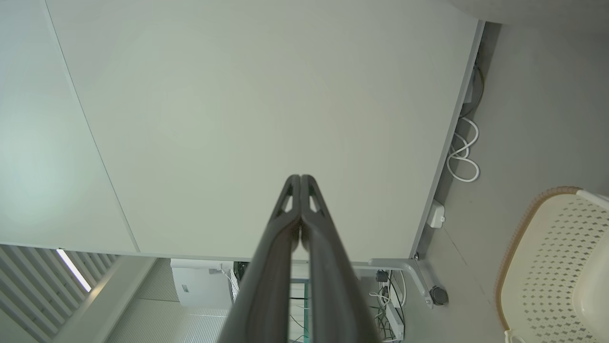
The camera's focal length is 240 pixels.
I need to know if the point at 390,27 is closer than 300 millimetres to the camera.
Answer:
no
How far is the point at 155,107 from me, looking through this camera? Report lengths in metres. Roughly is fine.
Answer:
It's 0.70 metres away.
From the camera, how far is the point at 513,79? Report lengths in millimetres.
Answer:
I'd say 566 millimetres.
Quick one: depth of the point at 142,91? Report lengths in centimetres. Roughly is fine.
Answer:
I'd estimate 67 centimetres.
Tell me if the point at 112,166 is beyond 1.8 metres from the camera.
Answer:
no
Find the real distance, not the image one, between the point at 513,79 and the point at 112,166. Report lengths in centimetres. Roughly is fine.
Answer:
That's roughly 124 centimetres.
